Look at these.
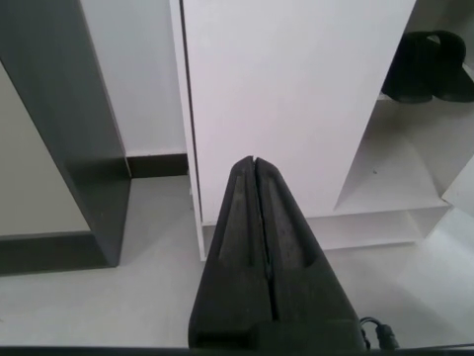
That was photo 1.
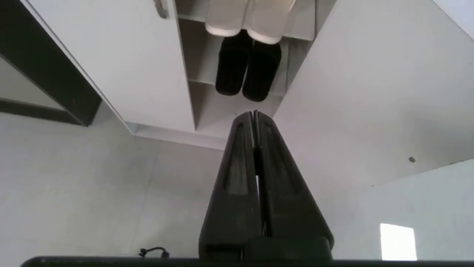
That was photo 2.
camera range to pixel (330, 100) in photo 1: 40cm
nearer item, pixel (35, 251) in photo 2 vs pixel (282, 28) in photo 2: pixel (282, 28) in photo 2
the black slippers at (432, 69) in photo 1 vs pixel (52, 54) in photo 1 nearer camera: pixel (52, 54) in photo 1
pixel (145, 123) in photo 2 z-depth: 87cm
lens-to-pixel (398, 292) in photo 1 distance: 63cm
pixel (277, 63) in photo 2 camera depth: 67cm
